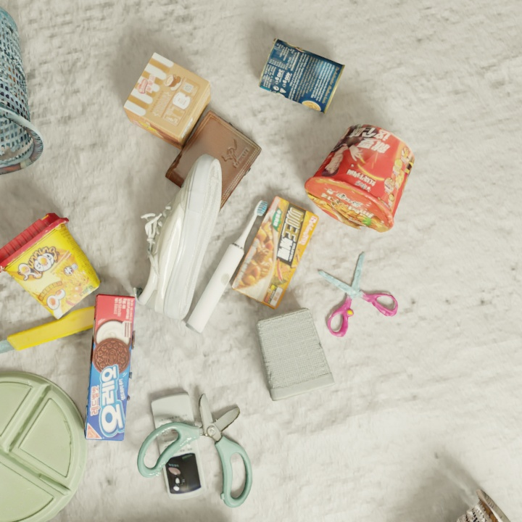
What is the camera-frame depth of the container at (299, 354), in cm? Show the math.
Opposite edges: (281, 314), (303, 393)
Real size parallel to the image plane ≈ 11.7 cm
Apparent size = √((303 - 281)² + (393 - 314)²) = 82 px
Focal length ≈ 670 px
Distance from the camera = focal length · real size / apparent size = 670 · 11.7 / 82 = 95.6 cm
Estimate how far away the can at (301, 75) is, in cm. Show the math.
Opposite edges: (266, 62), (335, 90)
Real size parallel to the image plane ≈ 11.1 cm
Apparent size = √((335 - 266)² + (90 - 62)²) = 74 px
Distance from the camera = focal length · real size / apparent size = 670 · 11.1 / 74 = 100.5 cm
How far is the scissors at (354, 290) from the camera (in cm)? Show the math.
Opposite edges: (326, 326), (396, 298)
Real size parallel to the image plane ≈ 11.3 cm
Apparent size = √((396 - 326)² + (326 - 298)²) = 75 px
Distance from the camera = focal length · real size / apparent size = 670 · 11.3 / 75 = 100.9 cm
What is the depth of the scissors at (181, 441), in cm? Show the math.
Opposite edges: (141, 445), (252, 485)
Real size parallel to the image plane ≈ 16.9 cm
Apparent size = √((252 - 141)² + (485 - 445)²) = 118 px
Distance from the camera = focal length · real size / apparent size = 670 · 16.9 / 118 = 96.0 cm
